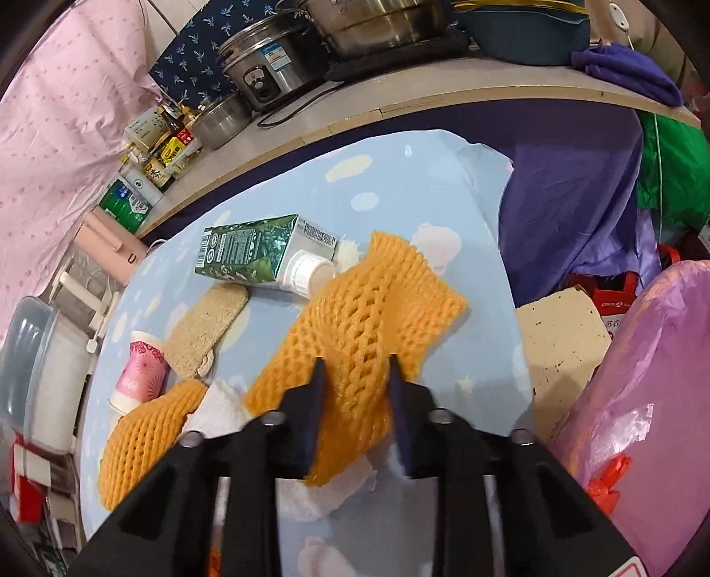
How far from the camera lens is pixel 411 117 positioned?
0.908 ft

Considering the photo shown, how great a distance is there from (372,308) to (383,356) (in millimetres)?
22

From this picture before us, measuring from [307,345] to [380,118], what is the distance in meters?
0.29

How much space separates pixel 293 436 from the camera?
0.07 meters

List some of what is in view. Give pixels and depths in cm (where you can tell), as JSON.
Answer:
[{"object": "purple cloth", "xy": [569, 212], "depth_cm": 39.6}, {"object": "small orange foam fruit net", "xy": [364, 318]}, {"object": "pink-lined trash bag", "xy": [644, 389]}, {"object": "beige block", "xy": [562, 337]}]

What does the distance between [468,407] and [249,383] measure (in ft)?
0.46

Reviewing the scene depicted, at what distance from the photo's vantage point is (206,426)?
0.13 metres

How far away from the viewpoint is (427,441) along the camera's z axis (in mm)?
71

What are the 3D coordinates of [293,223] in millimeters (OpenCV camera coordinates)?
(-38, -45, 158)

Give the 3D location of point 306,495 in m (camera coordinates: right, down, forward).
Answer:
(-0.027, 0.106, 0.119)

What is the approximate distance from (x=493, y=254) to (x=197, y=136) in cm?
80.9

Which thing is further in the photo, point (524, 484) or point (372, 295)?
point (372, 295)

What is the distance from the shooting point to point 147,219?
0.65 metres

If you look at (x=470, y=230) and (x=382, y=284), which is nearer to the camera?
(x=382, y=284)

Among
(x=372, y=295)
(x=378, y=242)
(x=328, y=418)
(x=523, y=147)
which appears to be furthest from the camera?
(x=523, y=147)

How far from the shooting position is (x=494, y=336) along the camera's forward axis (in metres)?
0.13

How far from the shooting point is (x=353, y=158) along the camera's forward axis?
0.897 ft

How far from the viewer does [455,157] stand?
22.7 cm
